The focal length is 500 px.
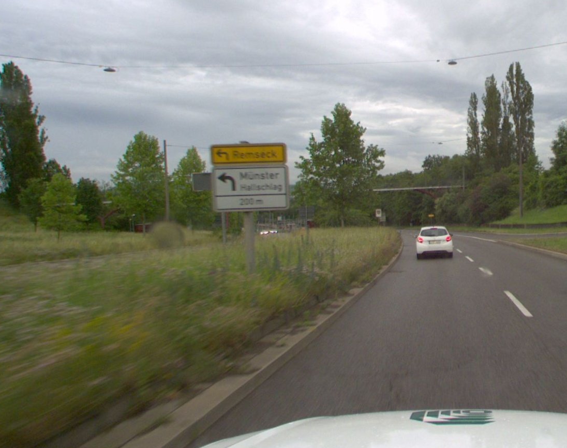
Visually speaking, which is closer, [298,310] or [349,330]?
[349,330]

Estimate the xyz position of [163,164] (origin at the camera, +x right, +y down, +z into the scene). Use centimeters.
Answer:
(-1103, -604, 5752)

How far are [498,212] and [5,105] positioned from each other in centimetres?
7765

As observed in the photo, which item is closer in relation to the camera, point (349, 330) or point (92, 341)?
point (92, 341)

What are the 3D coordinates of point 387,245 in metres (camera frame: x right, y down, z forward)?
(4.61, 0.97, 21.83)

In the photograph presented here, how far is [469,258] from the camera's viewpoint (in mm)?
20019

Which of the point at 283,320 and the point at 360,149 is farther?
the point at 360,149

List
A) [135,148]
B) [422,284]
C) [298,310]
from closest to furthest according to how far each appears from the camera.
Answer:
[298,310] < [422,284] < [135,148]

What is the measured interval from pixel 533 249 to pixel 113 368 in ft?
71.6

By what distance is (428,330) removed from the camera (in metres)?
7.03

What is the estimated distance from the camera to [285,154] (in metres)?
8.96

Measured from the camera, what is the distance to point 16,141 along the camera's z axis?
92314 millimetres

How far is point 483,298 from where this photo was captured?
9476mm

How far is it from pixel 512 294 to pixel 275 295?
5.28 meters

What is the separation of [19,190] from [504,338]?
78414 millimetres

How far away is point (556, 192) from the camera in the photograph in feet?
153

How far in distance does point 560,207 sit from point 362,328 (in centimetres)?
4410

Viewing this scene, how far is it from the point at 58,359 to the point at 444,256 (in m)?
20.2

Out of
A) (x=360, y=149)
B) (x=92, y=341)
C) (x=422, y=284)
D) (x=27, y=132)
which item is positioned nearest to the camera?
(x=92, y=341)

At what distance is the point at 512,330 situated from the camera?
658cm

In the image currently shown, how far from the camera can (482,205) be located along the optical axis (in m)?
61.7

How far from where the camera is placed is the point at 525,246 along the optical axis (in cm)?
2385

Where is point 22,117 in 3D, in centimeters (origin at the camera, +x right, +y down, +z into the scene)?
(-3800, -1655, 9537)
